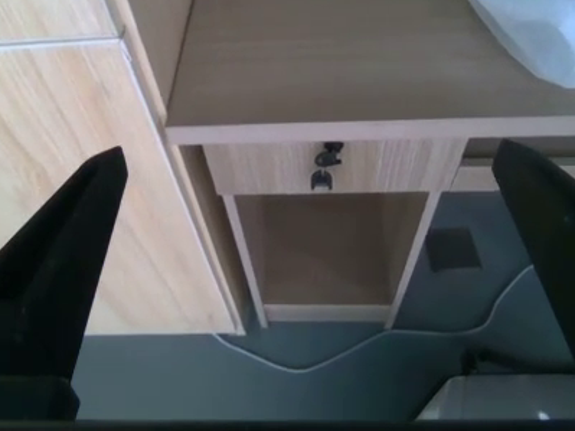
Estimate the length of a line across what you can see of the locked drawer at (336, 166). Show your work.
True span ≈ 28.3 cm
Endpoints: (211, 169), (457, 165)
Apparent span = √((457 - 211)² + (169 - 165)²) = 246 px
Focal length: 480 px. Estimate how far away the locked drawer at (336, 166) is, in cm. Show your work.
Depth = focal length × true span / apparent span = 480 × 28.3 / 246 = 55.2 cm
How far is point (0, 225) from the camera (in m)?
0.642
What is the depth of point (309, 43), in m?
0.547
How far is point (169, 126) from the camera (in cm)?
48.4
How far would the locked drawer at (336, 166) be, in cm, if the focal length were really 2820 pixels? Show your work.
Depth = focal length × true span / apparent span = 2820 × 28.3 / 246 = 324.4 cm
